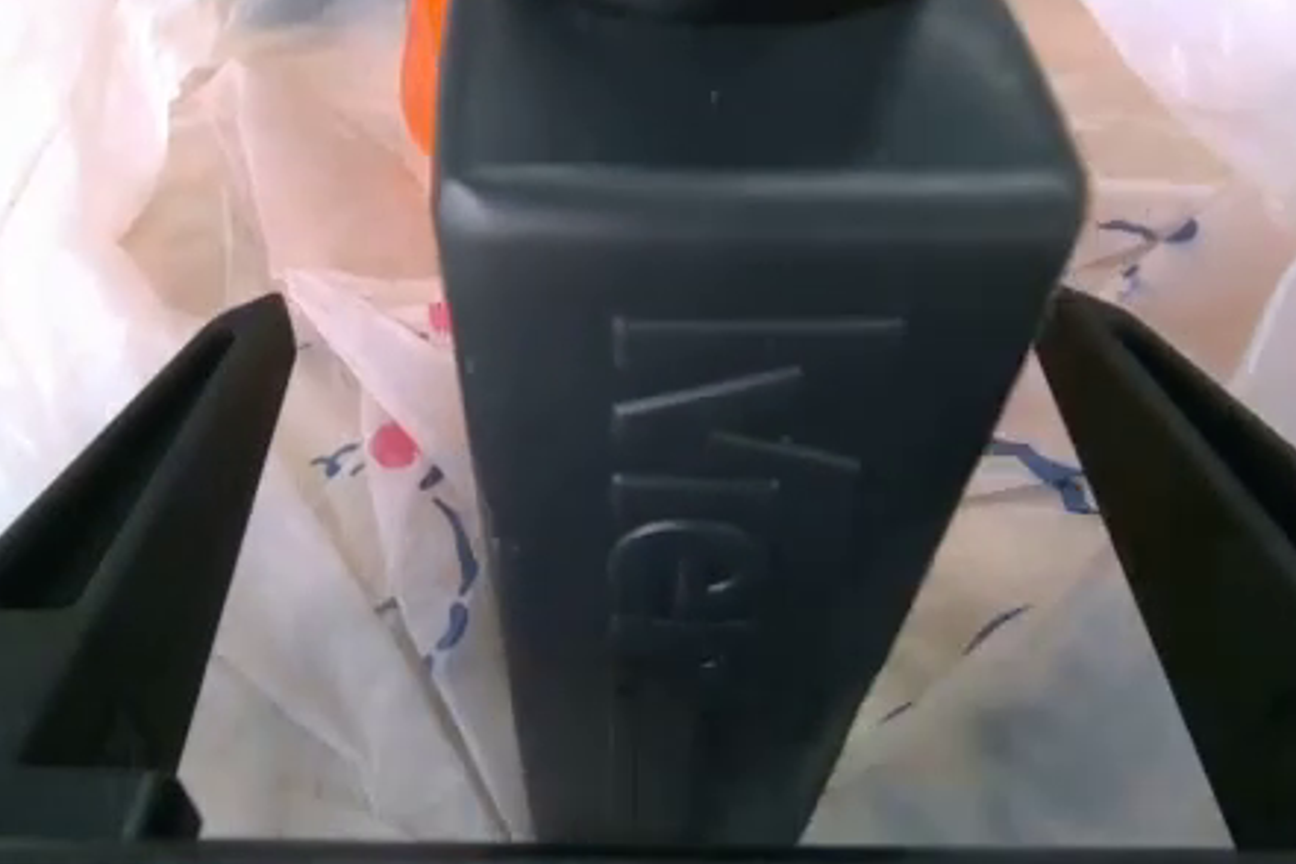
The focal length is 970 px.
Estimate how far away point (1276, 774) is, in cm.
7.9
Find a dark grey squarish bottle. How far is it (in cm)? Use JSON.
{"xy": [759, 174], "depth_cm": 4.6}
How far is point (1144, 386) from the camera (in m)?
0.101
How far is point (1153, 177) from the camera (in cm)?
17.1
